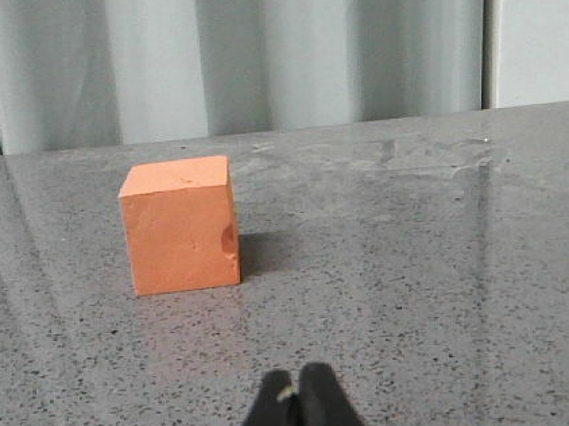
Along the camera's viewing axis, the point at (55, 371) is 31.4 cm out.
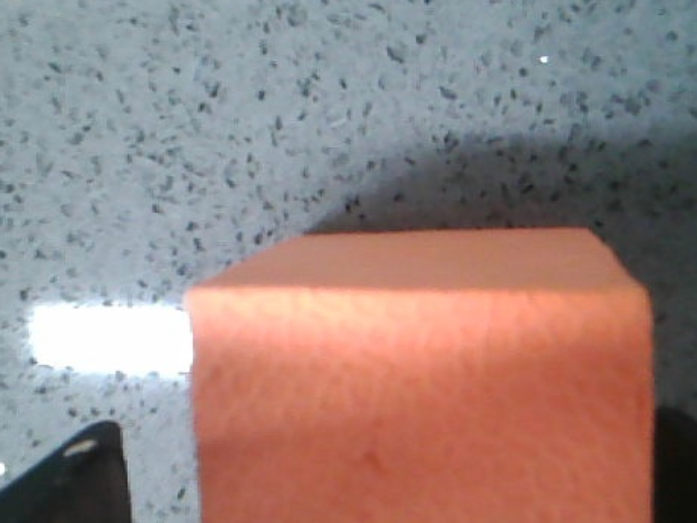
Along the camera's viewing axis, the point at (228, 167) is 16.0 cm out.
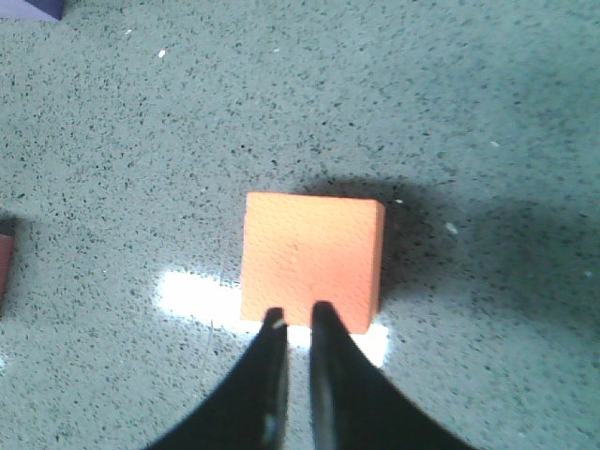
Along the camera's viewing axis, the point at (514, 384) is 23.6 cm out.
